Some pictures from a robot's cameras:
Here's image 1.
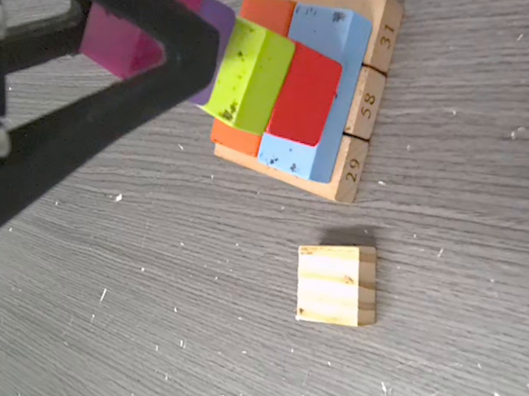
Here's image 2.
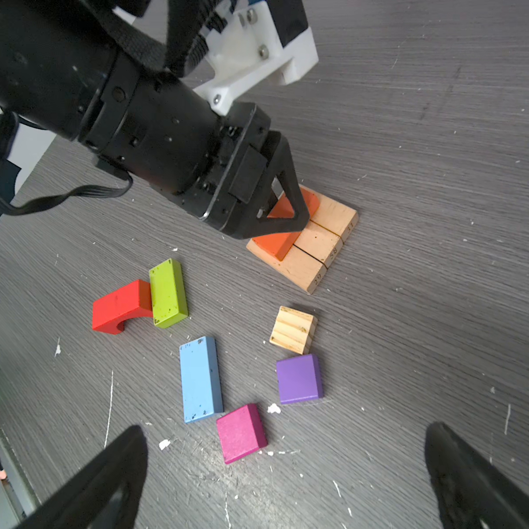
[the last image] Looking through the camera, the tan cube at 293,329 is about 23.1 centimetres away.
